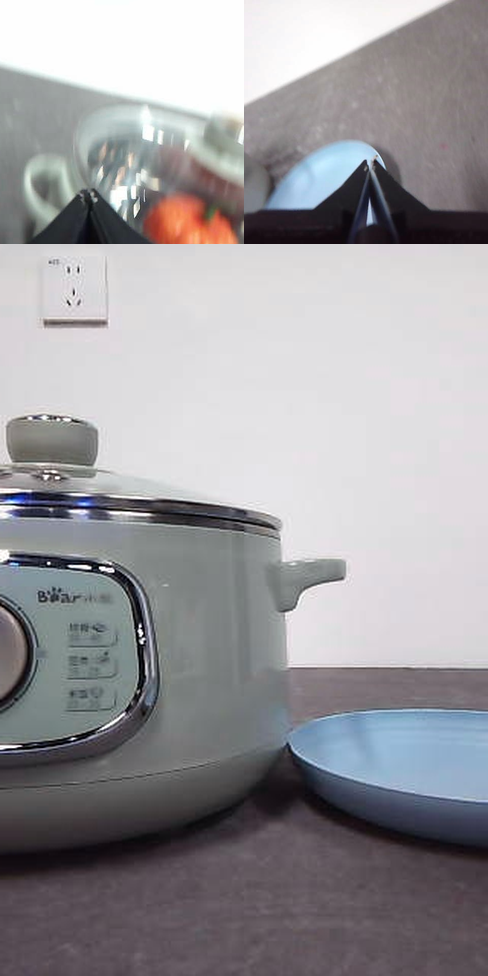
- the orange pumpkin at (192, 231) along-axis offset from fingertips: 4.5 in
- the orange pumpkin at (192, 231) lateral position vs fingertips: Right: 3.4 in
